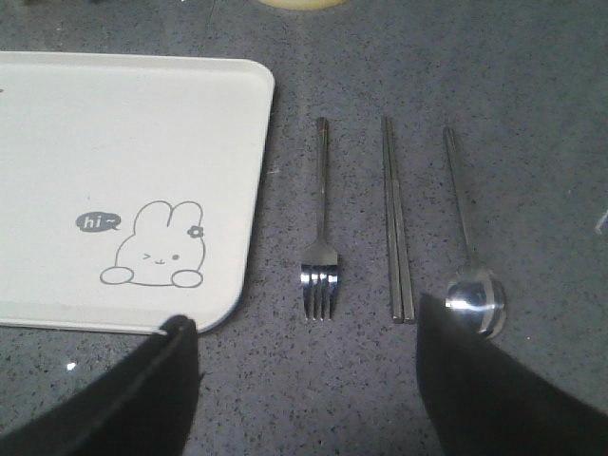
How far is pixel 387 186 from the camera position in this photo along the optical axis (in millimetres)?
353

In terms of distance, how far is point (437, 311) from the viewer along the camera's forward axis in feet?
0.364

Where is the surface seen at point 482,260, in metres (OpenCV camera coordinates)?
(0.122, 0.029, 0.316)

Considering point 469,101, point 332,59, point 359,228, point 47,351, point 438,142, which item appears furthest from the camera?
point 332,59

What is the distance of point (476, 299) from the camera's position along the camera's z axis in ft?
0.981

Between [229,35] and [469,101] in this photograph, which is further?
[229,35]

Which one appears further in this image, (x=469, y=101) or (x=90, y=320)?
(x=469, y=101)

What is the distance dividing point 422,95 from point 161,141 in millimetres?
230

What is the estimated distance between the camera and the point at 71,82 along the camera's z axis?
1.423ft

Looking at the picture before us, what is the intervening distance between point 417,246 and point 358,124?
12.7 cm

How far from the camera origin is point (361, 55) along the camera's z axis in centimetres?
45.7

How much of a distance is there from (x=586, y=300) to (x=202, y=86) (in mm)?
345

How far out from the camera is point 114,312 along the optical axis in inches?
11.64

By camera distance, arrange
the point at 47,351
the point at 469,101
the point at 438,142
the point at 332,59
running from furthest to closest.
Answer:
the point at 332,59 → the point at 469,101 → the point at 438,142 → the point at 47,351

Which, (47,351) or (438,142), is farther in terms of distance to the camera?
(438,142)

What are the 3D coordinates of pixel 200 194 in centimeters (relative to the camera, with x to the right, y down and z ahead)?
(-7.5, -1.7, 35.2)

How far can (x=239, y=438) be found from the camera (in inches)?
9.95

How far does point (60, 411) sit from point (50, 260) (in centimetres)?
27.8

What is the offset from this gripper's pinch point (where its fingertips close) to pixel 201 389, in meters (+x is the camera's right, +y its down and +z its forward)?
(-0.060, 0.066, 0.152)

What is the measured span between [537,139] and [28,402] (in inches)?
15.83

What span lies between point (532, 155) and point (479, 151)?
4.1cm

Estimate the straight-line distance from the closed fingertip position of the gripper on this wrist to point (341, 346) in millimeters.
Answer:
173

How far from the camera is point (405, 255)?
1.038 ft

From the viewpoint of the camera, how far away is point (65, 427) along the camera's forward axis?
0.228ft

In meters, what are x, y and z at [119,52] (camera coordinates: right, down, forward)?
(-0.179, -0.162, 0.465)

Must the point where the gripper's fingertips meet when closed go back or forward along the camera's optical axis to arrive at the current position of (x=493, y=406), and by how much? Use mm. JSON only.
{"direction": "back", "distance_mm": 39}

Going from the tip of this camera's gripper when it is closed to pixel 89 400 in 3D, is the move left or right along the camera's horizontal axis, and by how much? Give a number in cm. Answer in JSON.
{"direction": "left", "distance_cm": 3.7}
